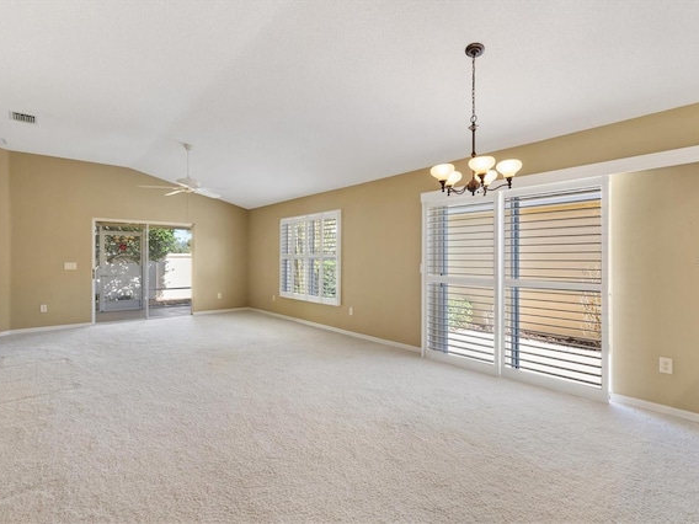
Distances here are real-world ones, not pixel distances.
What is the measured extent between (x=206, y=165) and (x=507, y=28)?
17.1 feet

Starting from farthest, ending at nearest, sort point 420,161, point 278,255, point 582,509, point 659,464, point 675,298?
point 278,255 → point 420,161 → point 675,298 → point 659,464 → point 582,509

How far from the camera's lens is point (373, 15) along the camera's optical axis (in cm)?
258

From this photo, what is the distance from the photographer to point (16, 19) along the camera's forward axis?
2844 millimetres

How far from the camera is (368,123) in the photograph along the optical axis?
4.16 meters

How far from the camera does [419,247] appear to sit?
16.9 feet

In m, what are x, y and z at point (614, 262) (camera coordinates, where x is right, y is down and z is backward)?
(2.43, 0.01, -3.47)

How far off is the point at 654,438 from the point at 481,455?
1.36 meters

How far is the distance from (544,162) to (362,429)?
3150mm

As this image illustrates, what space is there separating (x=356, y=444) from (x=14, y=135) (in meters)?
6.53

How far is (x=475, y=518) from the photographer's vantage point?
1.91 m

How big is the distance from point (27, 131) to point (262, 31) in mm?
4513

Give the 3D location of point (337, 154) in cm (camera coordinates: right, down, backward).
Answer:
(-16, -147, -512)

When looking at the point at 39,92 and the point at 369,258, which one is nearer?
the point at 39,92

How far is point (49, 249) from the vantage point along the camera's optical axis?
21.6ft

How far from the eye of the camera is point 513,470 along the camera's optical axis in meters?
2.33

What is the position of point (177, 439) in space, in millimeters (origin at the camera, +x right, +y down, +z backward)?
(-1228, 1272, -2673)

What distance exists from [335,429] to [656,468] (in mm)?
2087

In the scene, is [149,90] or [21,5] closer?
[21,5]

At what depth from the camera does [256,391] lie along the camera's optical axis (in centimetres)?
366

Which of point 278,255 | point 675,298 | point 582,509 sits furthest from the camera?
point 278,255

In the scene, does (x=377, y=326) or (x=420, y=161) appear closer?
(x=420, y=161)

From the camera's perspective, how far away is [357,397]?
3.51 meters
